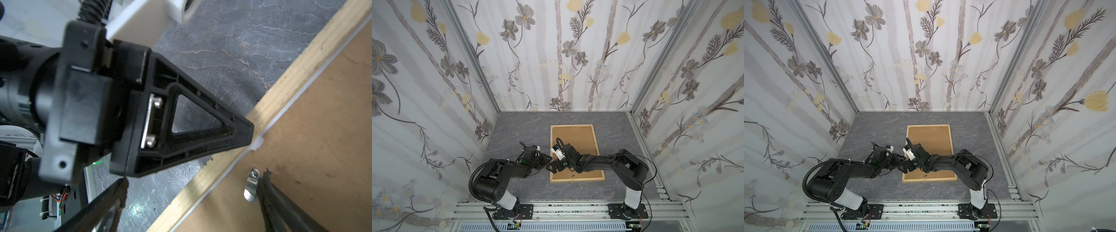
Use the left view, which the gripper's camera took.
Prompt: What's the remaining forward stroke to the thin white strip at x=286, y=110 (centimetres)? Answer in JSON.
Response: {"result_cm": 2.8}

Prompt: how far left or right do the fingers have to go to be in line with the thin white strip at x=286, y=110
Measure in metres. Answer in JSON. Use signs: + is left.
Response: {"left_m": -0.074}

